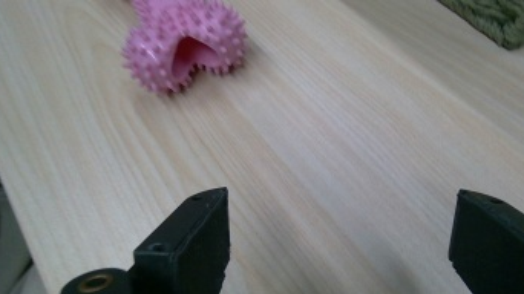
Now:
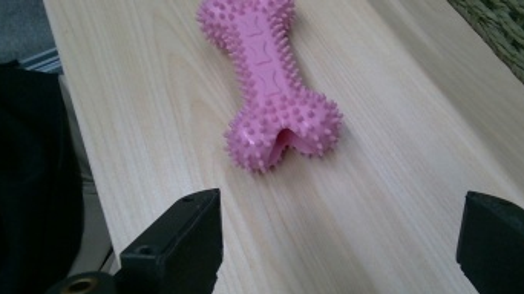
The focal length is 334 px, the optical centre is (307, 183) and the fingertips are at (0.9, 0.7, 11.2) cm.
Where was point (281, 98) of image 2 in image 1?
[177, 8]
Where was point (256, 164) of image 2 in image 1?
[159, 75]
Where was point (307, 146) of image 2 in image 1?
[211, 54]
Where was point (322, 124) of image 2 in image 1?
[222, 25]
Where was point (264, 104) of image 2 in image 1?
[159, 16]
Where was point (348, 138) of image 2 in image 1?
[258, 53]
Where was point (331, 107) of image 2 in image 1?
[230, 11]
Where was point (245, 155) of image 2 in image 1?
[144, 64]
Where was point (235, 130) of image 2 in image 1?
[129, 41]
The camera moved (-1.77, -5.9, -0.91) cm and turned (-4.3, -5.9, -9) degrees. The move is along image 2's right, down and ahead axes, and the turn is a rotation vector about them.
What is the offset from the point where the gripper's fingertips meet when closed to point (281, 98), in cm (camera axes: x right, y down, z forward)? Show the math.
Same point in image 1: (177, 8)
Lens distortion: small
Without the rotation = (177, 8) rotated by (4.3, 5.9, 9) degrees = (241, -35)
Shift in y = -35 - 98 = -133 px
Pixels from centre = -35 - 183 = -218 px
Depth = (focal length * move down - pixels from centre * move ahead) / shift = (334 * (-5.9) - (-218) * (-0.91)) / (-133) = (-1970.6 - 198.38) / (-133) = -2168.98 / (-133) = 16.3 cm
Right of the camera = (x - centre x) * depth / focal length = (281 - 307) * 16.3 / 334 = -1.3 cm
Down from the camera = (y - centre y) * depth / focal length = (98 - 183) * 16.3 / 334 = -4.1 cm
Offset = (right, down, depth) - fingertips = (-1.3, -4.1, 16.3) - (0.9, 0.7, 11.2) = (-2.2, -4.8, 5.1) cm
If I closed now, would that point be between the fingertips? no
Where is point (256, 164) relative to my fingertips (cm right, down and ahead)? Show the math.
Same point in image 1: (159, 75)
Lens distortion: small
Without the rotation = (159, 75) rotated by (4.3, 5.9, 9) degrees = (215, 32)
Shift in y = 32 - 164 = -132 px
Pixels from centre = 32 - 183 = -151 px
Depth = (focal length * move down - pixels from centre * move ahead) / shift = (334 * (-5.9) - (-151) * (-0.91)) / (-132) = (-1970.6 - 137.41) / (-132) = -2108.01 / (-132) = 16.0 cm
Right of the camera = (x - centre x) * depth / focal length = (256 - 307) * 16.0 / 334 = -2.4 cm
Down from the camera = (y - centre y) * depth / focal length = (164 - 183) * 16.0 / 334 = -0.9 cm
Offset = (right, down, depth) - fingertips = (-2.4, -0.9, 16.0) - (0.9, 0.7, 11.2) = (-3.3, -1.6, 4.8) cm
If I closed now, would that point be between the fingertips? no
